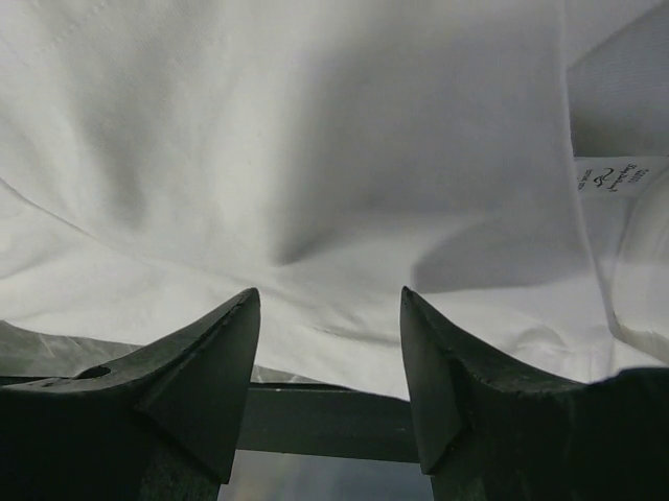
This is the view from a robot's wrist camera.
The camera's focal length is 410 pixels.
farther from camera: the small printed label located at column 612, row 174 or pixel column 446, row 273?
Answer:
Pixel column 446, row 273.
How far away from the viewer does pixel column 142, row 403 sit?
Answer:
2.6 inches.
Quick one: depth of pixel column 61, row 114?
Answer:
5.2 inches.
Give me the range from the camera to pixel column 4, row 258.
Answer:
7.3 inches.
